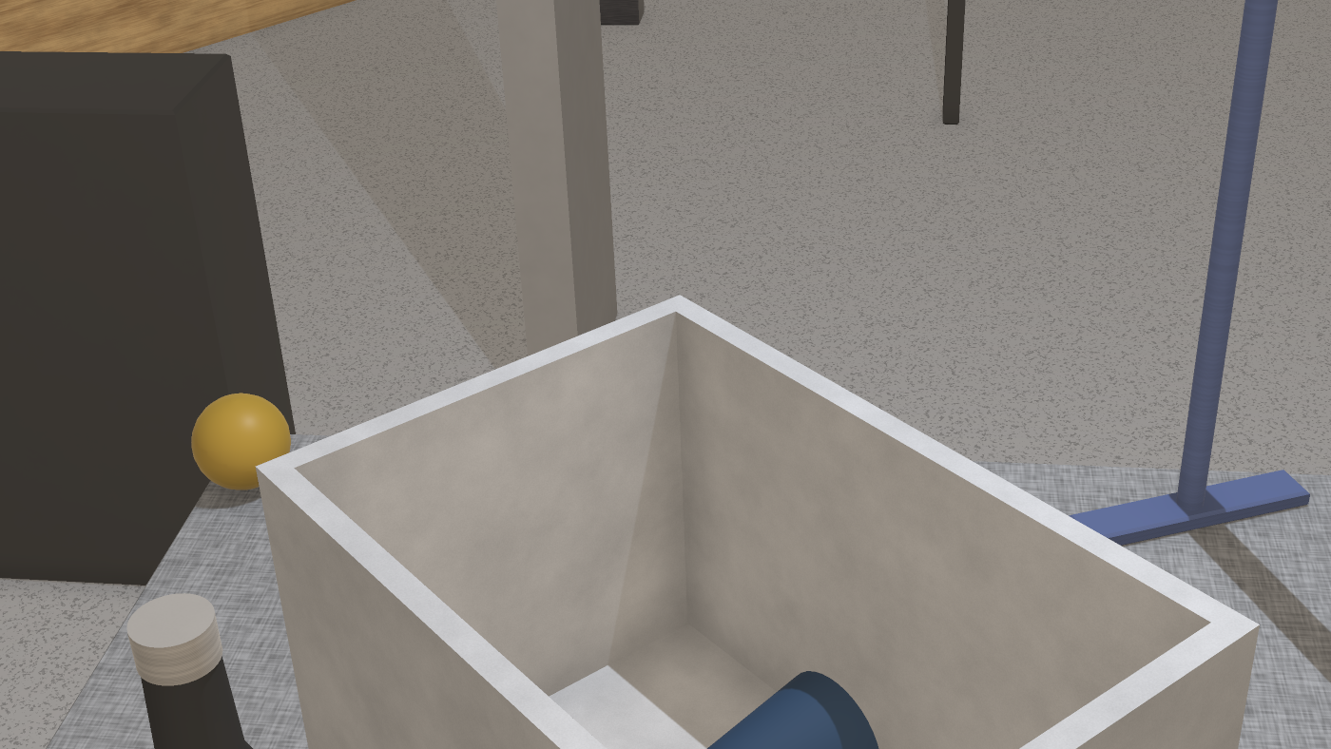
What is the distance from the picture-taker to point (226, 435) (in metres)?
1.175

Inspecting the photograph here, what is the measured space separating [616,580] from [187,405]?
1.226 meters

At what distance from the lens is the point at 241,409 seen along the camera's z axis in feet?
3.886

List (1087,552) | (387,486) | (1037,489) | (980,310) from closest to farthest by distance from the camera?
(1087,552) → (387,486) → (1037,489) → (980,310)

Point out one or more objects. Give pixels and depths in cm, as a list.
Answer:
- ball (239, 439): 117.5 cm

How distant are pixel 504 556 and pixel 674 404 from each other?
0.423 ft

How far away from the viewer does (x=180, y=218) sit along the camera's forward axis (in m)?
1.975

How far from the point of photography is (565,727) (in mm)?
676

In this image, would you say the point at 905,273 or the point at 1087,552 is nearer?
the point at 1087,552

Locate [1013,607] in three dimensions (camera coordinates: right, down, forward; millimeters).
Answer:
(162, 108, 814)

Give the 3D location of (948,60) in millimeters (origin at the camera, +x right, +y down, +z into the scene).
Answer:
(548, -609, 3398)

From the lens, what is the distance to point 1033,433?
2.501 metres

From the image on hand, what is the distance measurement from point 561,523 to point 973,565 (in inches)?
9.70

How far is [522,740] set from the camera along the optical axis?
69.3cm

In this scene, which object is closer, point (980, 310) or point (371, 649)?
point (371, 649)

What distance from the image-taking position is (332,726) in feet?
2.908

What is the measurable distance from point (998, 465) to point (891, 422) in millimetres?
377

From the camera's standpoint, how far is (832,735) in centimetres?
89.1
